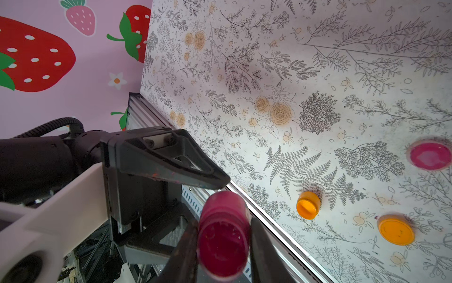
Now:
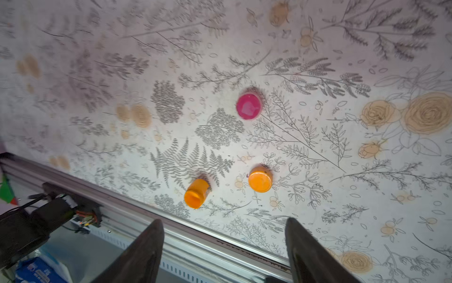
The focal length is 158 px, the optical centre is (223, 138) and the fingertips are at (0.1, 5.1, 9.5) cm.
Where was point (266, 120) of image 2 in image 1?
[443, 177]
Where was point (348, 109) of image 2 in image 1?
out of view
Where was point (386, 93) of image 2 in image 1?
out of view
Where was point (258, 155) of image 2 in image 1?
[405, 205]
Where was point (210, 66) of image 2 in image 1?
[396, 100]
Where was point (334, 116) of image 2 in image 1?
out of view
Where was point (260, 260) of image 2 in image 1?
out of view
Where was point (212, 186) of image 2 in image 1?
[323, 206]
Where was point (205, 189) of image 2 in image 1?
[319, 206]
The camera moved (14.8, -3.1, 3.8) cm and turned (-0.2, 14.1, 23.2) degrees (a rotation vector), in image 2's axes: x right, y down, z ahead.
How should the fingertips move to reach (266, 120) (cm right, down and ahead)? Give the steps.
Same point in image 1: (443, 177)
Lens distortion: small
Corrected for the turn = (443, 177) rotated by (0.2, -14.1, -23.2) degrees = (355, 105)
Shift in x = 355 - 266 = 89 px
Pixels from centre = 355 - 223 = 132 px
Depth = (focal length * move right - pixels from centre * move ahead) / shift = (158 * 14.8 - 132 * 3.8) / 89 = (2338.4 - 501.6) / 89 = 1836.8 / 89 = 20.6 cm
Right of the camera = (x - centre x) * depth / focal length = (266 - 223) * 20.6 / 158 = 5.6 cm
Down from the camera = (y - centre y) * depth / focal length = (120 - 138) * 20.6 / 158 = -2.3 cm
Offset = (right, down, depth) - fingertips = (5.6, -2.3, 20.6) - (0.1, 5.1, 9.5) = (5.5, -7.4, 11.1) cm
Is that point where the fingertips would close? no
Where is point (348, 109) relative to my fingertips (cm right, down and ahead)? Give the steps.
Same point in image 1: out of view, so can't triangulate
Depth ~ 17.7 cm
Right of the camera = (x - centre x) * depth / focal length = (348 - 223) * 17.7 / 158 = 14.0 cm
Down from the camera = (y - centre y) * depth / focal length = (109 - 138) * 17.7 / 158 = -3.2 cm
Offset = (right, down, depth) - fingertips = (14.0, -3.2, 17.7) - (0.1, 5.1, 9.5) = (13.9, -8.3, 8.2) cm
Is that point where the fingertips would close? no
